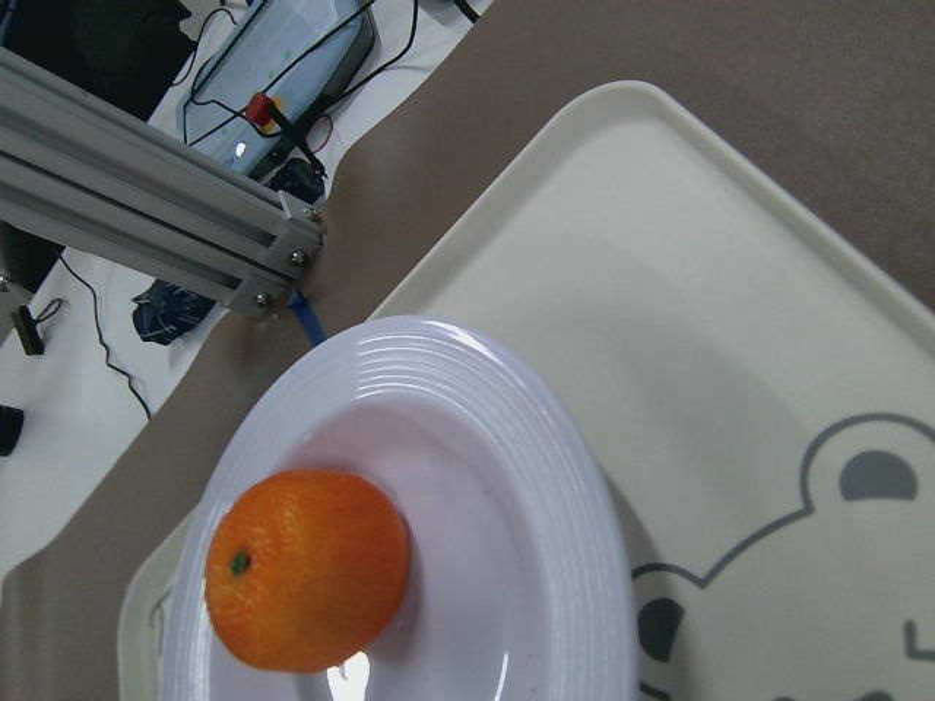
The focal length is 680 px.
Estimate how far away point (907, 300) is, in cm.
17.3
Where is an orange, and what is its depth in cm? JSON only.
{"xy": [307, 568], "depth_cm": 19.5}
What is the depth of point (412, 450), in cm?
22.1
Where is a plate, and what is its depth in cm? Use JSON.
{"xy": [485, 495], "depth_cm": 20.7}
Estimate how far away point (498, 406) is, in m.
0.186
